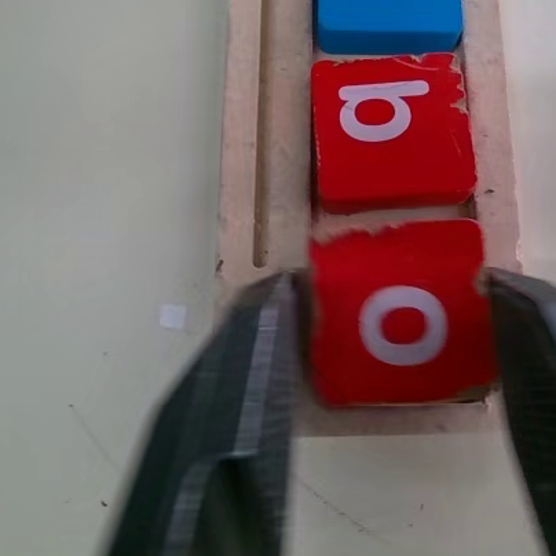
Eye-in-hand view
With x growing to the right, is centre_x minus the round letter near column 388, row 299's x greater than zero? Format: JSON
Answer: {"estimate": "no"}
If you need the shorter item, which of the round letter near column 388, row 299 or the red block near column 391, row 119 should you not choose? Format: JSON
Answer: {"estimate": "the red block"}
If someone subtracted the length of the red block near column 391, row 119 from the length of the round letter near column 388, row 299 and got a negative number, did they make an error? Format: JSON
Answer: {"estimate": "no"}
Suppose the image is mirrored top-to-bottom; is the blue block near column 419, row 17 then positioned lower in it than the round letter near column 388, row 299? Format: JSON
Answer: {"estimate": "yes"}
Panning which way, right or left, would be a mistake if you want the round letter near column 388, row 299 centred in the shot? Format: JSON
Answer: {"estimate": "left"}
